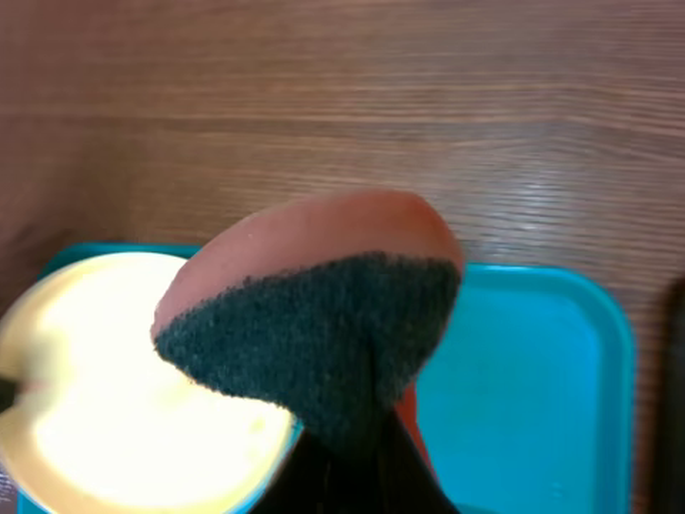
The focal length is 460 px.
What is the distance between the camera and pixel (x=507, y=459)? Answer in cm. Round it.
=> That's 28 centimetres.
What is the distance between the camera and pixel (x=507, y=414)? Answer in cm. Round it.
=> That's 29 centimetres.
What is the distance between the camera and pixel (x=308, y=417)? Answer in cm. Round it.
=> That's 7 centimetres.
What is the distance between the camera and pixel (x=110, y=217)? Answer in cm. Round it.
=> That's 35 centimetres.
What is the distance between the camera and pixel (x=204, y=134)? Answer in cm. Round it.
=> That's 34 centimetres.
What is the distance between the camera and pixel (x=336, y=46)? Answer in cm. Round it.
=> That's 32 centimetres.
